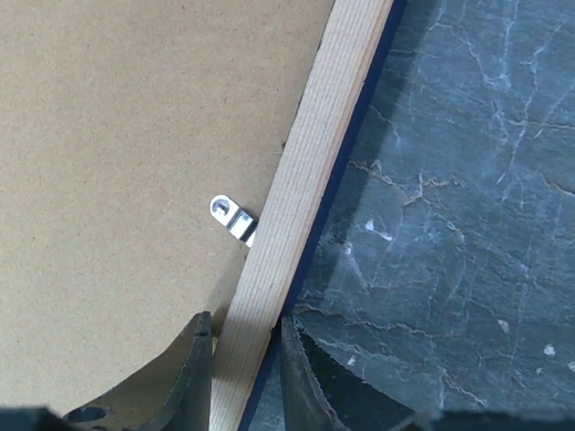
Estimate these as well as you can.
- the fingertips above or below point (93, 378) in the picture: Above.
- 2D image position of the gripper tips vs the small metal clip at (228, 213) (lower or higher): Lower.
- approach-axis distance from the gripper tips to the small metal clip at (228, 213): 1 inch.
